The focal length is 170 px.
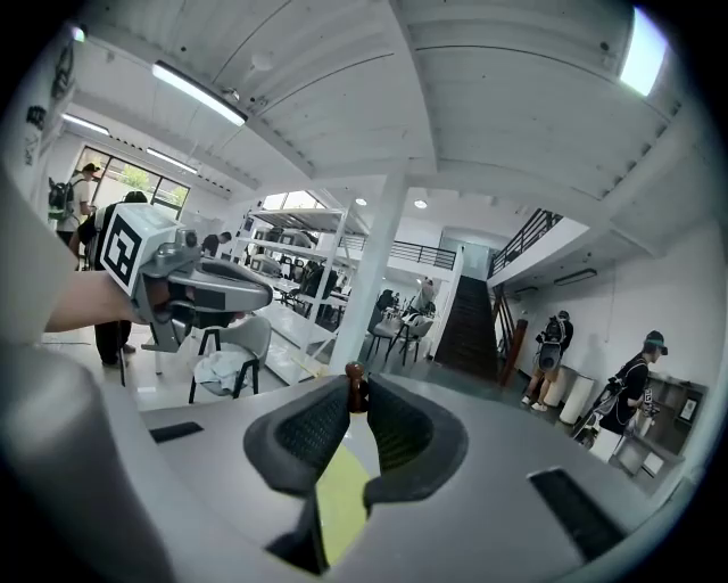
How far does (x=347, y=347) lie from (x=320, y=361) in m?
0.53

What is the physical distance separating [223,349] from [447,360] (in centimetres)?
376.9

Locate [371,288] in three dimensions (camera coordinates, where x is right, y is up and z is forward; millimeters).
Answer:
(93, 10, 1802)

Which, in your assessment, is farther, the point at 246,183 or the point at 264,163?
the point at 246,183

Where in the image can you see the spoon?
(355,388)

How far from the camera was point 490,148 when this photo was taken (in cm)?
115.4

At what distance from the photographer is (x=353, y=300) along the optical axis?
1.85 meters

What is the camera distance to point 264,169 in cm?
267.0

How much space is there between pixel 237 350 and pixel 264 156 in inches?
119.98

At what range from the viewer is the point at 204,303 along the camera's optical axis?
142 mm

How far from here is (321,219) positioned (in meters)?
1.82

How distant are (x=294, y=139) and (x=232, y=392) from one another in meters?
2.85

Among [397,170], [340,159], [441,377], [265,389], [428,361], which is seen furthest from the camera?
[428,361]

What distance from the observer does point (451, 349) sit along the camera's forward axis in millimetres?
3511

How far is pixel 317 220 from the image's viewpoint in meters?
1.88

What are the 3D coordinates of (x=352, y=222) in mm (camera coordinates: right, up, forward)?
(-112, 718, 1773)

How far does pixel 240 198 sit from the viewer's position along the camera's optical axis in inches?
150.29

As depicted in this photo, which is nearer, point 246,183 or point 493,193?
point 493,193
